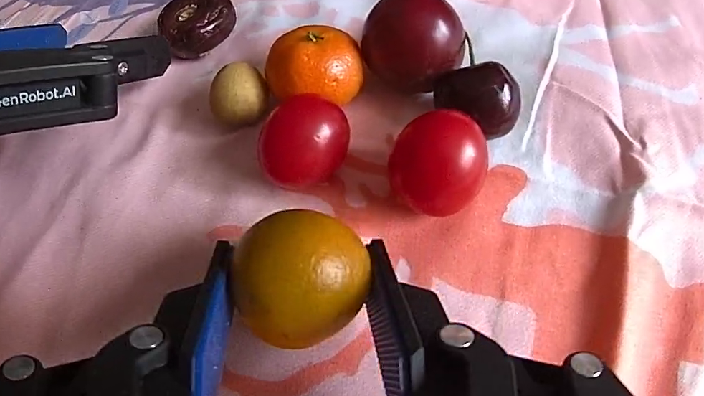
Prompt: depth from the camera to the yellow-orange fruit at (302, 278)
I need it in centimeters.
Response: That's 9.6 cm.

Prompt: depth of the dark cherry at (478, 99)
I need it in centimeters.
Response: That's 13.7 cm.

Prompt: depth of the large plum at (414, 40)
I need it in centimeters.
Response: That's 14.8 cm.

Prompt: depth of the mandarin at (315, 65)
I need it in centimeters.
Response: That's 15.4 cm.

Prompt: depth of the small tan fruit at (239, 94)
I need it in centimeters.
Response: That's 16.5 cm.

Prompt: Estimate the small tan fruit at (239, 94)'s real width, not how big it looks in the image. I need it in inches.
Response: About 0.9 in, judging by the image.

